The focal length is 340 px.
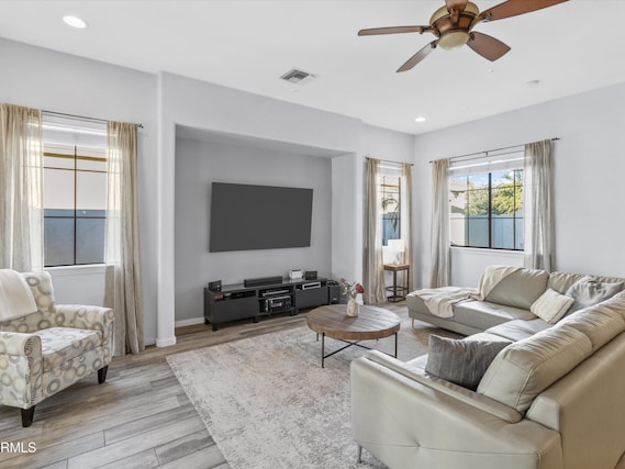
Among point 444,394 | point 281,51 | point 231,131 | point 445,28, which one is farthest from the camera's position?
point 231,131

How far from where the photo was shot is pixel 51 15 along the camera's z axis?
2771 mm

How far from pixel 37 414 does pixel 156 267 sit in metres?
1.74

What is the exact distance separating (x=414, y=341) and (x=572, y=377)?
2587 mm

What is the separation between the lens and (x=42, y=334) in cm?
275

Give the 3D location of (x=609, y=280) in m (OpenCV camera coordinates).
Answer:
(3.10, 0.48, 3.57)

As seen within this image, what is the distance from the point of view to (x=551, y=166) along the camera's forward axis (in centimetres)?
466

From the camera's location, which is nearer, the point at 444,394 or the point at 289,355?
the point at 444,394

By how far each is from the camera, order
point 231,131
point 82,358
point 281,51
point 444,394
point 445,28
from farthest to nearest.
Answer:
point 231,131
point 281,51
point 82,358
point 445,28
point 444,394

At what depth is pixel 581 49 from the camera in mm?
3285

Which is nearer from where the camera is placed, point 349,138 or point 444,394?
point 444,394

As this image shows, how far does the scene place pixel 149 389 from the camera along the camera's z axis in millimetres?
2869

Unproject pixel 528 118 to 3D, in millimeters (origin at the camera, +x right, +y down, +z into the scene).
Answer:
(3134, -1688, 4932)

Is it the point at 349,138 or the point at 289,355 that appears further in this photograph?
the point at 349,138

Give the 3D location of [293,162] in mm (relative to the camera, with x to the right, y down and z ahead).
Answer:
(-309, -1190, 5536)

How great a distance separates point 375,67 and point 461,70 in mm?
964

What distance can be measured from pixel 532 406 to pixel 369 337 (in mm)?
1704

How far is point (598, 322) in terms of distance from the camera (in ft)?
6.20

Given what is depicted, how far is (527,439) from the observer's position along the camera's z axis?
4.01 ft

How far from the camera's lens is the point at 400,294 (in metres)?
6.41

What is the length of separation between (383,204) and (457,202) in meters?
1.28

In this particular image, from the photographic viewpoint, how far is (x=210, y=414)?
249 cm

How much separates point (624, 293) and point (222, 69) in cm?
422
